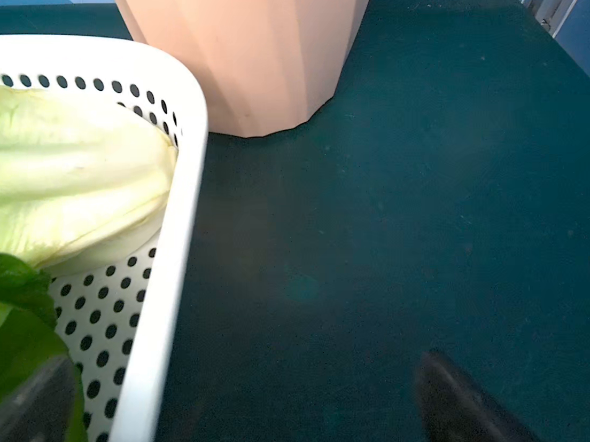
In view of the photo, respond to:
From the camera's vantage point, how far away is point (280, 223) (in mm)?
219

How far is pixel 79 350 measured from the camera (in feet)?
0.534

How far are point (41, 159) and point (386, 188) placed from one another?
0.194m

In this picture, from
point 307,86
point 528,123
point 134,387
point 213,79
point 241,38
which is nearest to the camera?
point 134,387

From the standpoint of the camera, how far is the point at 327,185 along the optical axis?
238mm

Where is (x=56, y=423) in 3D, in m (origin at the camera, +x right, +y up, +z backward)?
(-0.060, -0.047, -0.087)

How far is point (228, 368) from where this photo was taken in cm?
17.4

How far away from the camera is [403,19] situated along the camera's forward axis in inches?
14.18

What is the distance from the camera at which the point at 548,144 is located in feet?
0.902

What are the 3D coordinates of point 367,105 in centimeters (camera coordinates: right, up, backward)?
(5.4, 8.5, -28.5)

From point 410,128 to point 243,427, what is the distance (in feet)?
0.694

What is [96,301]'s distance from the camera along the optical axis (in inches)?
6.86

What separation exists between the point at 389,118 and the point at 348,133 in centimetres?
3.6

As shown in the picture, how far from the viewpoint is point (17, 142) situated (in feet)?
0.413

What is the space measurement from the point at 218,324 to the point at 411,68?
0.256m

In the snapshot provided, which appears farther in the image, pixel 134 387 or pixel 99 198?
pixel 99 198

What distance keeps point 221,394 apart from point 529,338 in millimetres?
147

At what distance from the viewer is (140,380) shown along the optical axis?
0.287ft

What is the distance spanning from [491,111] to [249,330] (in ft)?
0.773

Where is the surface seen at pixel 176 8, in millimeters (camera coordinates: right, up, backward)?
(-61, 103, -168)

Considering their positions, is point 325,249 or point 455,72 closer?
point 325,249

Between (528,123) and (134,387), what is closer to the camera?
(134,387)

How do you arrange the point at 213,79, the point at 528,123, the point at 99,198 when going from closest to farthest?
the point at 99,198 < the point at 213,79 < the point at 528,123
